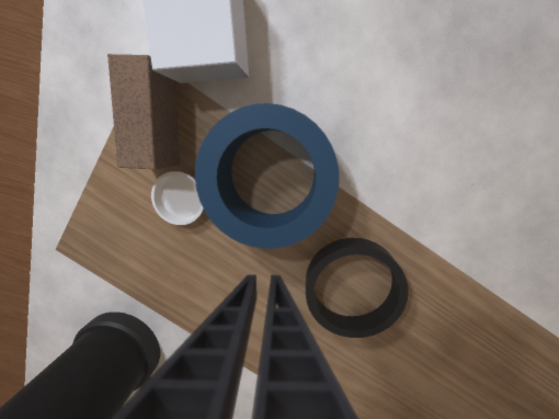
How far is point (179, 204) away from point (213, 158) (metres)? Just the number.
0.08

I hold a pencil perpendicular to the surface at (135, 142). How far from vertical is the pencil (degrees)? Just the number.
0

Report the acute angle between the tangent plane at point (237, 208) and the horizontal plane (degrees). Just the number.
90

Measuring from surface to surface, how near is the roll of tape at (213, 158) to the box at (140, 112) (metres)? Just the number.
0.03

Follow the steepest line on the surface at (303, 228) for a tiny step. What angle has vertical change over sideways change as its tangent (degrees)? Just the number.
0

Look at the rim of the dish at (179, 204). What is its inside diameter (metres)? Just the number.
0.05

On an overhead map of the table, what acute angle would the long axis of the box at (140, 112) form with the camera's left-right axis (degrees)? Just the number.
87

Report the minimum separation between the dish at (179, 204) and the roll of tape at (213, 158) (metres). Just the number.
0.01

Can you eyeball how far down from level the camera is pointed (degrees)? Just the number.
76

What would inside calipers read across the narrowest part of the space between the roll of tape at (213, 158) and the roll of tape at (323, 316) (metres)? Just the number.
0.03

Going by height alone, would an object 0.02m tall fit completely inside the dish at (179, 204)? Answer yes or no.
no

